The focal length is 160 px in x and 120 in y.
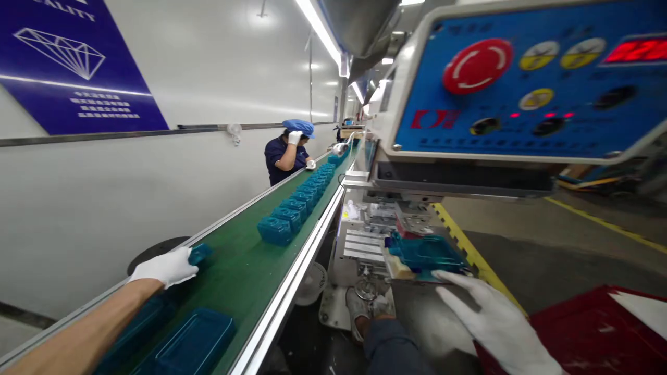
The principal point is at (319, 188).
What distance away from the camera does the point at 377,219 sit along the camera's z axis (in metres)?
0.58

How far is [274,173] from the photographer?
140.4 cm

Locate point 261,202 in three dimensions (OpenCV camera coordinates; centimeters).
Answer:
(-30.0, 10.0, 84.3)

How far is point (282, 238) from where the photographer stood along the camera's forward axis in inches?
20.70

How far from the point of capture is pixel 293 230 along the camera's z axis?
22.12 inches

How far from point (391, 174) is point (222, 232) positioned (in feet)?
2.18

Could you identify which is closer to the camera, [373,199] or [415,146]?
[415,146]

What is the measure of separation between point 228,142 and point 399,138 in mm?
1772

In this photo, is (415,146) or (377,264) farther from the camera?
(377,264)

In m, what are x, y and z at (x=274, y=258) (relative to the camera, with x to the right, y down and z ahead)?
(-0.142, 0.292, 0.511)

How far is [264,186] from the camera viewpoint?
2.17 meters

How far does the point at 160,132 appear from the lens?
45.91 inches

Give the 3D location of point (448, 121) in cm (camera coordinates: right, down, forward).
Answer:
(12.7, -8.7, 15.8)

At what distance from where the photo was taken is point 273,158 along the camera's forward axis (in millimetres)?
1217

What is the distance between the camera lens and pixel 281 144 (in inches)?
49.57

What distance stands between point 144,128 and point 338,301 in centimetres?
191.3

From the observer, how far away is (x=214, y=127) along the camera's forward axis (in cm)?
153.1

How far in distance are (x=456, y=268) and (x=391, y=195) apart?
0.804ft

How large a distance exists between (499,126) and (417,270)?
352mm

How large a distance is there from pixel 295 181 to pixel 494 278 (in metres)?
1.85
